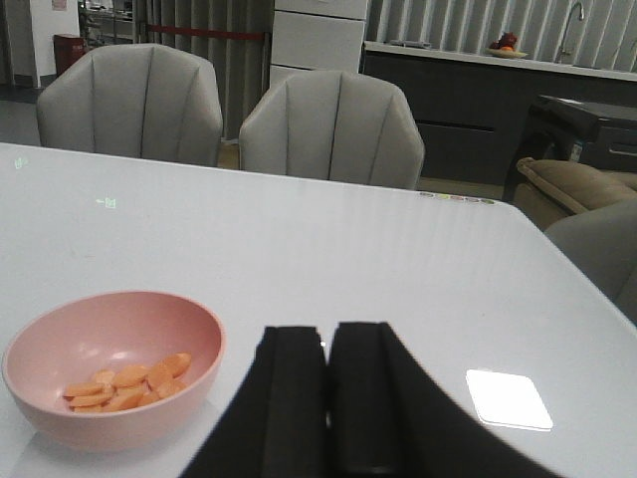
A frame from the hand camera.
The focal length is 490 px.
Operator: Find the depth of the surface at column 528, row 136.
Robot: 2.12 metres
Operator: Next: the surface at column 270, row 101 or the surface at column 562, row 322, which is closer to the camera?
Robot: The surface at column 562, row 322
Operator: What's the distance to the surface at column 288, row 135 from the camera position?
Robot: 1.32 metres
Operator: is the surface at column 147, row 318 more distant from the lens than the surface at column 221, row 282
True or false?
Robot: False
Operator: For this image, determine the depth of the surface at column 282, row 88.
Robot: 1.31 metres
